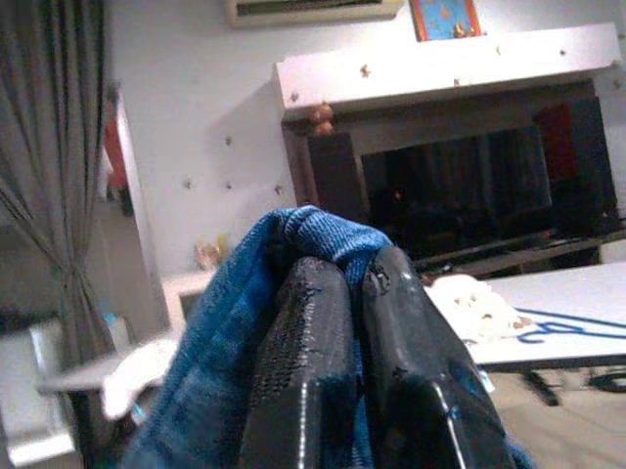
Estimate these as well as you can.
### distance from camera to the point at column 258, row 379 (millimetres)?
64 mm.

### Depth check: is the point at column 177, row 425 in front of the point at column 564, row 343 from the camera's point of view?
Yes.

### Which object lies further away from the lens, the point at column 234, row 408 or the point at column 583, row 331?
The point at column 583, row 331.

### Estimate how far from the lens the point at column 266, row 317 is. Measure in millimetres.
97 mm.

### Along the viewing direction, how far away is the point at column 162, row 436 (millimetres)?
93 mm.

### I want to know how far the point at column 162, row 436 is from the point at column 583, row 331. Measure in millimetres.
816 mm.

